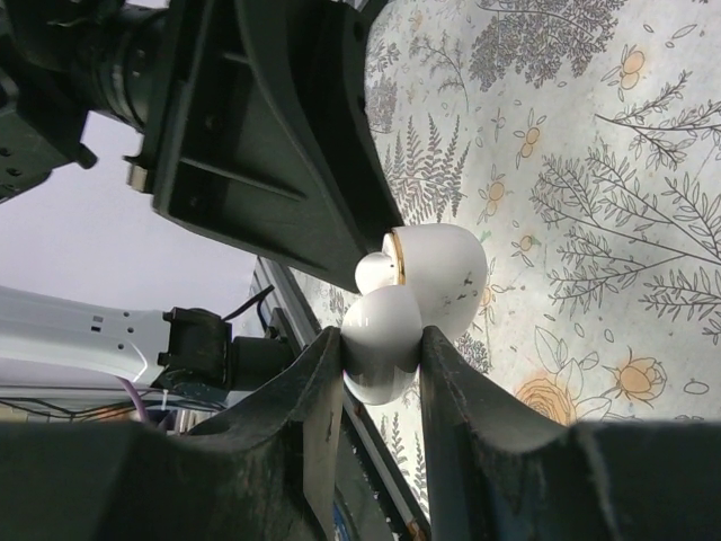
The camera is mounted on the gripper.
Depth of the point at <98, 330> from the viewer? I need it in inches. Relative to the camera, the point at <98, 330> sits at a depth of 18.0 in.
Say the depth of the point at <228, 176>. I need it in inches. Along the camera's viewing axis, the point at <228, 176> is 7.0 in out.
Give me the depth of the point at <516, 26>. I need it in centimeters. From the lens, the point at <516, 26> is about 28.3 cm away.
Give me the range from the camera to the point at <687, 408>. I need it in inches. From the viewpoint of this photo, the point at <687, 408> is 6.4 in away.
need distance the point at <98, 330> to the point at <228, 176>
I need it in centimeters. Measured in 3D, the distance from the point at <98, 330> to the point at <228, 176> is 35.1 cm.
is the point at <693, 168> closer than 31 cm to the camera yes
